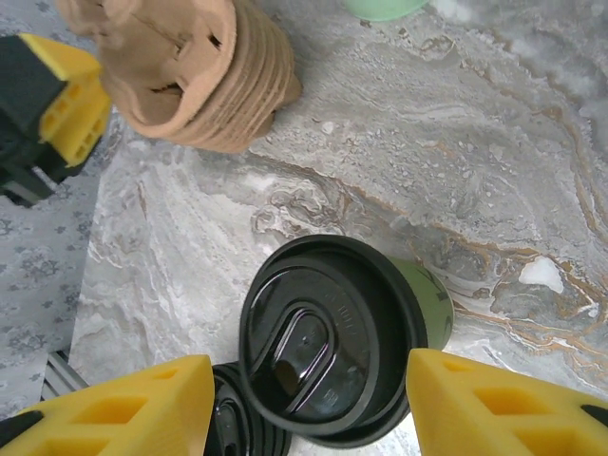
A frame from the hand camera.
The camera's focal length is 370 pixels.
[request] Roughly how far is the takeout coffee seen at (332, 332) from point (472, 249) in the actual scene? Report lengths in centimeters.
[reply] 12.9
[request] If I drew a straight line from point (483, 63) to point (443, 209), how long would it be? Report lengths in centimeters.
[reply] 9.5
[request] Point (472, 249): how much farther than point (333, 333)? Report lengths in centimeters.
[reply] 8.6
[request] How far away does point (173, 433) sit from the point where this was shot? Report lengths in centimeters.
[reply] 6.9
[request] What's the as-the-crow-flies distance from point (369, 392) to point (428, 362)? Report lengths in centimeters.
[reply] 5.8
